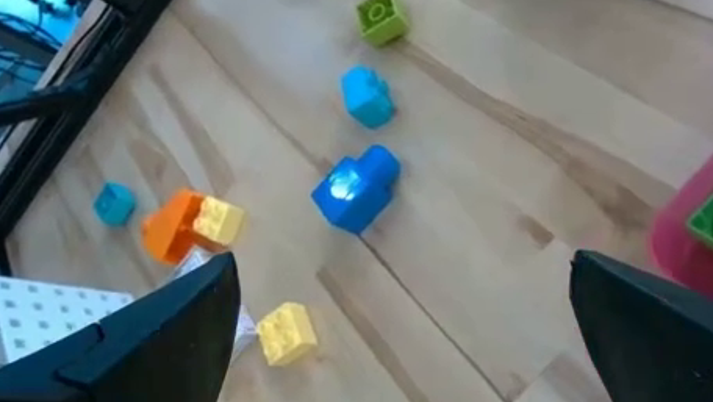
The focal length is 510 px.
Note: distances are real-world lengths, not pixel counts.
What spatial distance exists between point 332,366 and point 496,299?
0.122m

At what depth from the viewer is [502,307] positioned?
291 mm

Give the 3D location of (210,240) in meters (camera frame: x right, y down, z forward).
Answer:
(-0.125, 0.033, 0.439)

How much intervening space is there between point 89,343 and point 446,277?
10.41 inches

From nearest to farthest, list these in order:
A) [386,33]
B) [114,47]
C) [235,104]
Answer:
[386,33]
[235,104]
[114,47]

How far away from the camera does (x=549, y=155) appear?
0.981ft

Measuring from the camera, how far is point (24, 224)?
0.653 metres

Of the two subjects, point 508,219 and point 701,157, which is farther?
point 508,219

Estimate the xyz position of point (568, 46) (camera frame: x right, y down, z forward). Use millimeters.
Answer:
(132, -96, 311)

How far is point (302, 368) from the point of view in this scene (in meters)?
0.356

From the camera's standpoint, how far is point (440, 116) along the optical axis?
35.0cm

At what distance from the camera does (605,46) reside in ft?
0.976

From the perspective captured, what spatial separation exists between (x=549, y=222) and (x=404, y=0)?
0.214m

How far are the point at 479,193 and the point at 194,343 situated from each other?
0.258 metres

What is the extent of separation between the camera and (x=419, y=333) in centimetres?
31.5

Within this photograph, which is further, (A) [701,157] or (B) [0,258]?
(B) [0,258]

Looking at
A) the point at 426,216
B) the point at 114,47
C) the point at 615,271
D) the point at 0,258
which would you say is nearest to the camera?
the point at 615,271

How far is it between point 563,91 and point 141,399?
0.298m

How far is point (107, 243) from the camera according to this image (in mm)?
533

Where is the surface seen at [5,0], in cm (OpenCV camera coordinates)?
(-102.5, -58.5, 149.1)

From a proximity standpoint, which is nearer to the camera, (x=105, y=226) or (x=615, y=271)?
(x=615, y=271)

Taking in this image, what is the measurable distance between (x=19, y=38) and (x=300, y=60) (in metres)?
1.448

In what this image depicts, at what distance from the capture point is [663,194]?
0.260 metres
